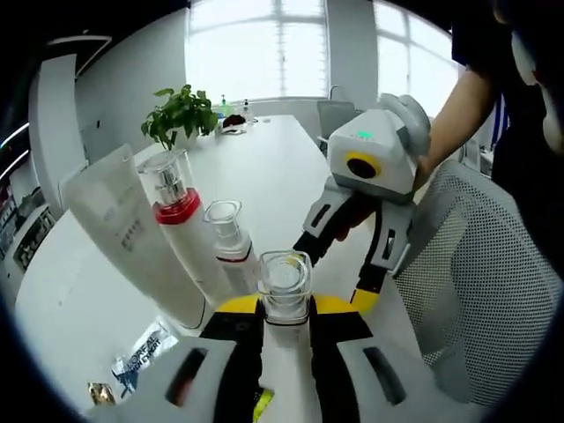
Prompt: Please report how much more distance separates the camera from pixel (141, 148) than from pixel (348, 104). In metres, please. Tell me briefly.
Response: Pixel (141, 148) sits deeper in the scene than pixel (348, 104), by 0.406 metres.

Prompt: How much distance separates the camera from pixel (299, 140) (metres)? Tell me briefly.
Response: The distance between the lens and pixel (299, 140) is 0.767 metres.

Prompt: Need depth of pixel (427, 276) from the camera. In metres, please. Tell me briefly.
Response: Pixel (427, 276) is at a depth of 0.182 metres.

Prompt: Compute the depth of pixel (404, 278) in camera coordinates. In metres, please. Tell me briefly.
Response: The estimated depth of pixel (404, 278) from the camera is 0.218 metres.

